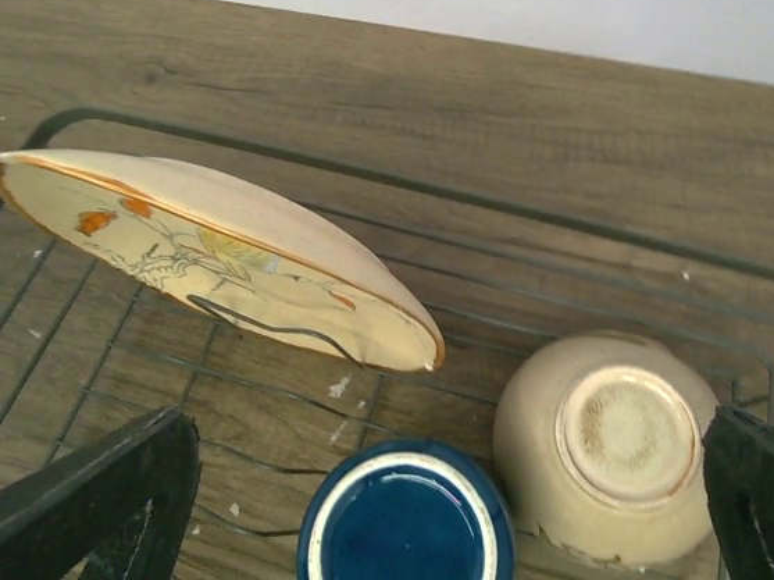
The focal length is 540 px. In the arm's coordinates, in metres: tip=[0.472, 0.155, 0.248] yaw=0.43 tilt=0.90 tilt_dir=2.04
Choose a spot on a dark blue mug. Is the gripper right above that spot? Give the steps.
Dark blue mug: pixel (409, 509)
Spot straight below the gripper: (464, 482)
Offset right in the picture ≈ -0.021 m
Offset up in the picture ≈ -0.010 m
Picture right, in the arm's axes = (cos(yaw), sin(yaw)) = (cos(0.43), sin(0.43)) = (0.909, 0.417)
Picture up, in the arm's axes = (-sin(yaw), cos(yaw)) = (-0.417, 0.909)
Move = offset right × picture right + offset up × picture up = -0.021 × (0.909, 0.417) + (-0.010) × (-0.417, 0.909) = (-0.015, -0.018) m
Goal = tip + move = (0.472, 0.155) + (-0.015, -0.018) = (0.457, 0.137) m
Length of the move = √((-0.015)² + (-0.018)²) = 0.023 m
Lined up (within 0.02 m)? 0.023 ≥ 0.02, so no
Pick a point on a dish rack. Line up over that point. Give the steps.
Dish rack: pixel (97, 349)
Spot straight below the gripper: (464, 482)
Offset right in the picture ≈ -0.237 m
Offset up in the picture ≈ 0.081 m
Picture right, in the arm's axes = (cos(yaw), sin(yaw)) = (cos(0.43), sin(0.43)) = (0.909, 0.417)
Picture up, in the arm's axes = (-sin(yaw), cos(yaw)) = (-0.417, 0.909)
Move = offset right × picture right + offset up × picture up = -0.237 × (0.909, 0.417) + 0.081 × (-0.417, 0.909) = (-0.249, -0.025) m
Goal = tip + move = (0.472, 0.155) + (-0.249, -0.025) = (0.223, 0.130) m
Length of the move = √((-0.249)² + (-0.025)²) = 0.250 m
Lined up already (within 0.02 m)? 0.250 ≥ 0.02, so no
